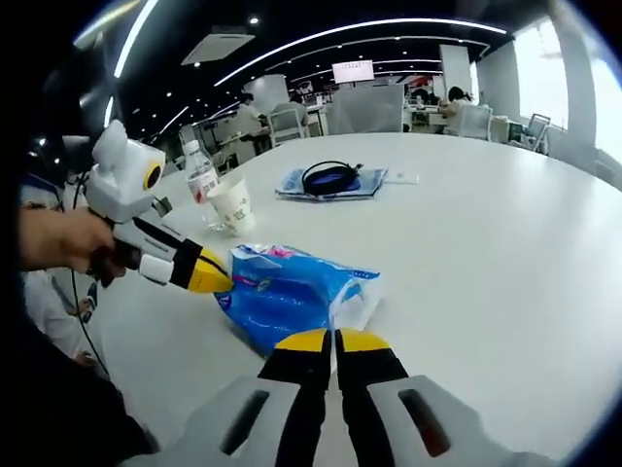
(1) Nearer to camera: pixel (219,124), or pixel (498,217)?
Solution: pixel (498,217)
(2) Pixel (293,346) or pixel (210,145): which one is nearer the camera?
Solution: pixel (293,346)
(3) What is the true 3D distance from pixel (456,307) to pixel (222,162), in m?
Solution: approx. 4.866 metres
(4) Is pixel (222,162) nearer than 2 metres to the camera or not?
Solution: no
